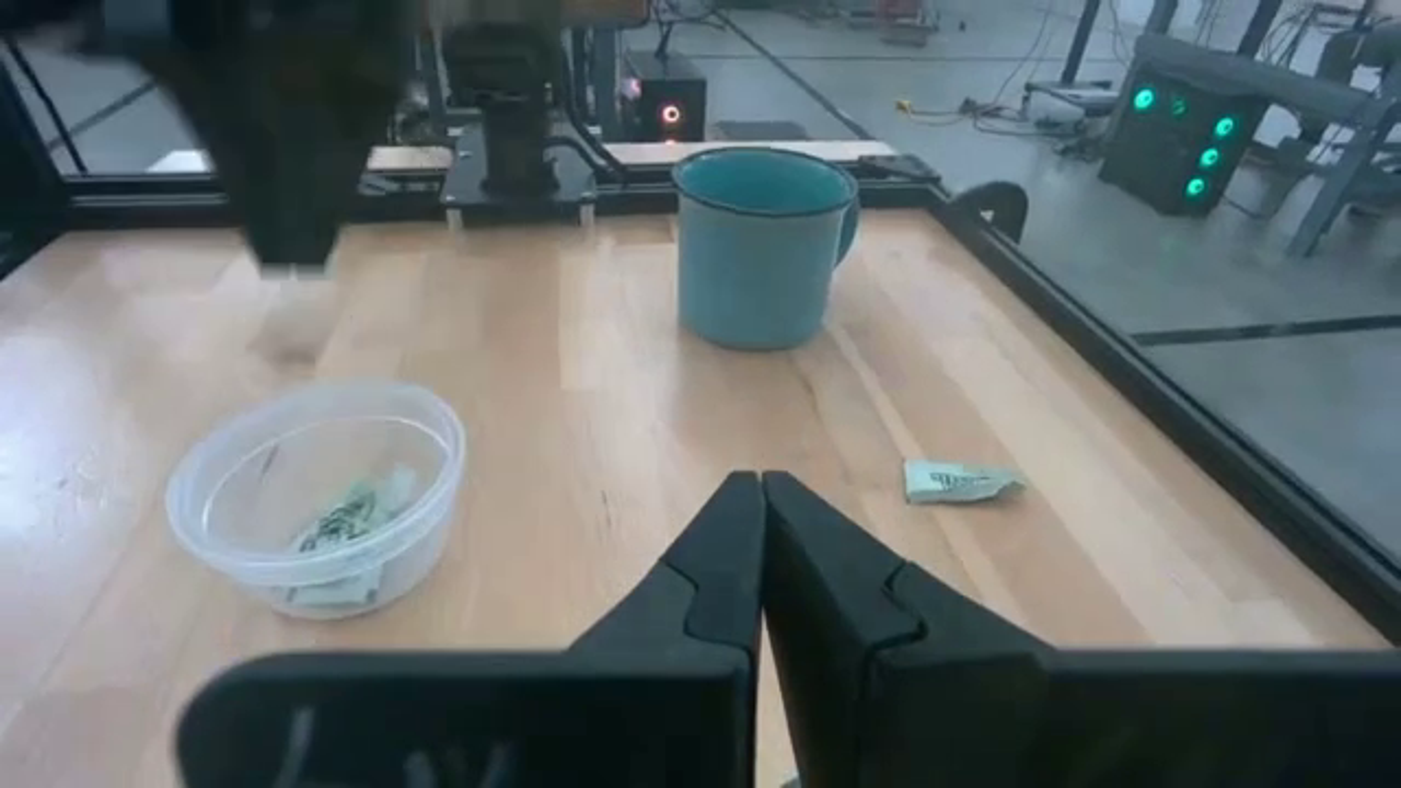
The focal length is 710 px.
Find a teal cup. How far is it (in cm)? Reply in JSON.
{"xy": [762, 241], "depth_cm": 40.1}
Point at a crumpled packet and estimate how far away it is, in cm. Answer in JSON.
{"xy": [959, 482], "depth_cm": 35.5}
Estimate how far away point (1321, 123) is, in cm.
284.2
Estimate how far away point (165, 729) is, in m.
0.24
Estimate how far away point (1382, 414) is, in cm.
188.1
